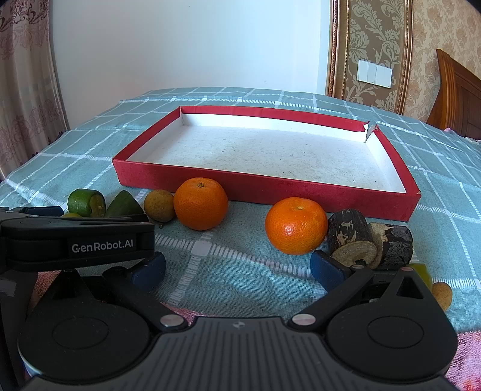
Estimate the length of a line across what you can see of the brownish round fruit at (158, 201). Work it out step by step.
True span: about 2.8 cm
Endpoints: (157, 189), (161, 223)
Span in the image = sqrt((161 - 157)^2 + (223 - 189)^2) = 34 px
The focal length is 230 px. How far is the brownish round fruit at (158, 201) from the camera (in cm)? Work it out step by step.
Distance = focal length * true span / span in the image = 230 * 2.8 / 34 = 18.9 cm
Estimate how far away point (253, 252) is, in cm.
16.4
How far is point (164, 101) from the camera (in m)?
0.531
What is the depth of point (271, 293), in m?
0.137
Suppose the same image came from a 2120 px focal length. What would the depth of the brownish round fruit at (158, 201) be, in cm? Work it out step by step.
Distance = focal length * true span / span in the image = 2120 * 2.8 / 34 = 174.6 cm
